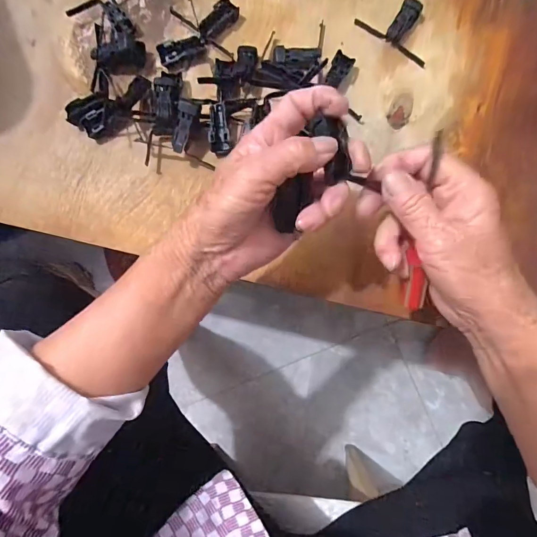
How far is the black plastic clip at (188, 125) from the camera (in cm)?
33.7
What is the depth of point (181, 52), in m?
0.356
